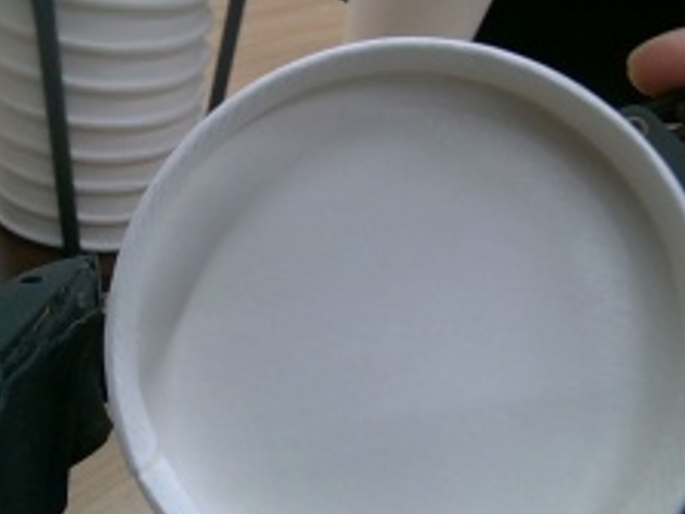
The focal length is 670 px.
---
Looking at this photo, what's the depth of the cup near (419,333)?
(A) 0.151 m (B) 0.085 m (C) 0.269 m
B
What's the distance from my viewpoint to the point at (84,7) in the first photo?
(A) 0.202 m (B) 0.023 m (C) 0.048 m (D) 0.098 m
A
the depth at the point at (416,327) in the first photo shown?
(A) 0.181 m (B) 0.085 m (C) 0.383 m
B
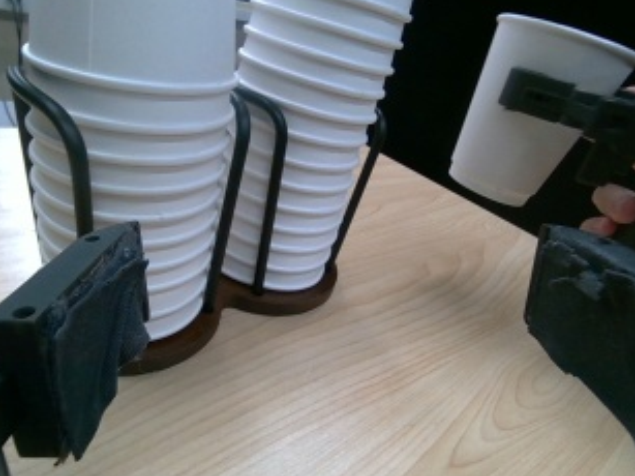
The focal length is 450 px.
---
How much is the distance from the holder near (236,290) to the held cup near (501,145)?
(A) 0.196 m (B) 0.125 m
A
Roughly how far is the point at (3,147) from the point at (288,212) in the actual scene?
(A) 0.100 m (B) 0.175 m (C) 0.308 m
C
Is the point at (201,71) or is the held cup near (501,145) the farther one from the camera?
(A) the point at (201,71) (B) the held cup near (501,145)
B
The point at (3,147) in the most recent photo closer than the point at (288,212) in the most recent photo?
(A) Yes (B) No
B
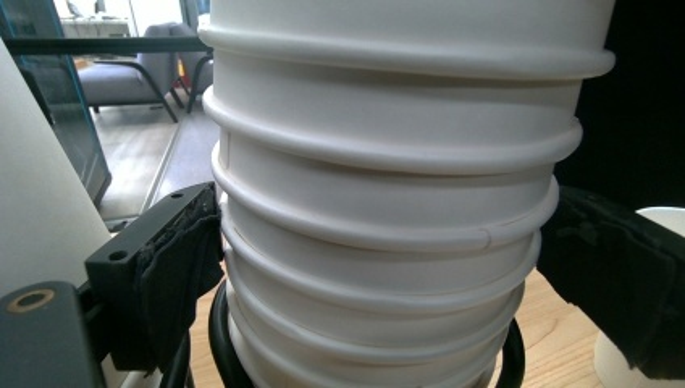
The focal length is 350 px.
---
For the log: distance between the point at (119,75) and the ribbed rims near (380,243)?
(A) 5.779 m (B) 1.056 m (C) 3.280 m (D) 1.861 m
C
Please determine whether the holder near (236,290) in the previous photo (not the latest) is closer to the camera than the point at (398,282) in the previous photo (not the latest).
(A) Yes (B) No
A
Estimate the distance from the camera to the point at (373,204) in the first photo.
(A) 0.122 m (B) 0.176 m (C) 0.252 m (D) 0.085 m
D
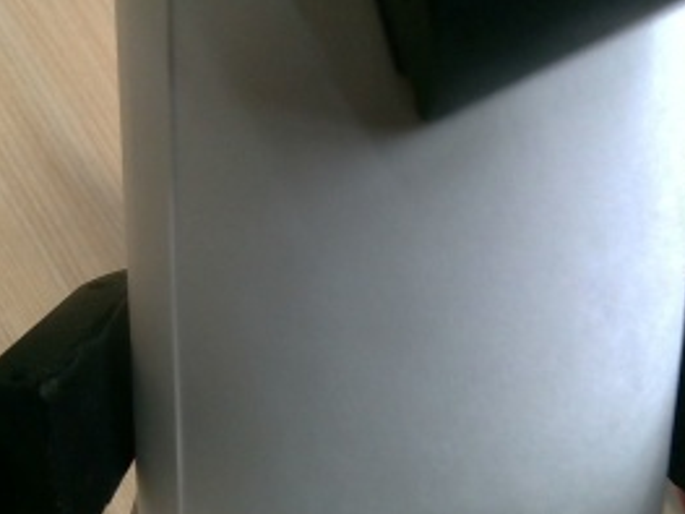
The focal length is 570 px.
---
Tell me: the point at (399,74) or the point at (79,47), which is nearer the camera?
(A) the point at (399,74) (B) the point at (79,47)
A
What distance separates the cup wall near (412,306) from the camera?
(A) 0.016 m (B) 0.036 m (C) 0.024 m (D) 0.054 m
D
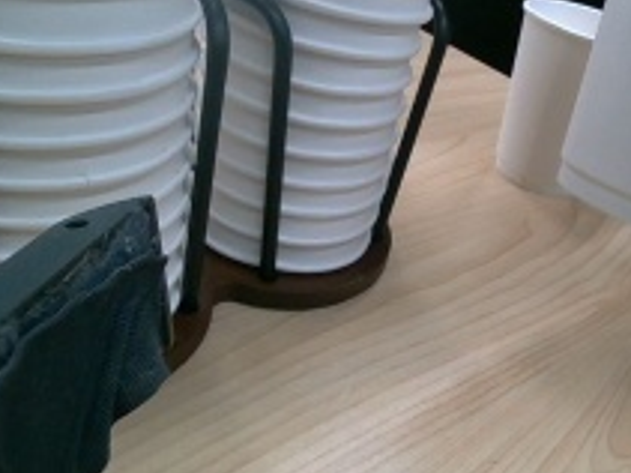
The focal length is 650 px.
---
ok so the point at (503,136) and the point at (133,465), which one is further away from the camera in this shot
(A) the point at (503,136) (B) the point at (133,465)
A
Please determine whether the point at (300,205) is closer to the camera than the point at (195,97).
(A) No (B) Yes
A
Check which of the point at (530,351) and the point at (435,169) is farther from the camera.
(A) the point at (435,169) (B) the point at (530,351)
A
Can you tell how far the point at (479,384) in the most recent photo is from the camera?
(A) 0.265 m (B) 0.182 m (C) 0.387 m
A
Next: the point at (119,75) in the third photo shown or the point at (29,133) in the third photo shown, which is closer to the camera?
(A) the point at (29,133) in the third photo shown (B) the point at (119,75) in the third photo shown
A
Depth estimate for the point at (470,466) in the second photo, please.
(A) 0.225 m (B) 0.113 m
A
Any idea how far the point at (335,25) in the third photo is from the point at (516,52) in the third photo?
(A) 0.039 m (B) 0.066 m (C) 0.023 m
C
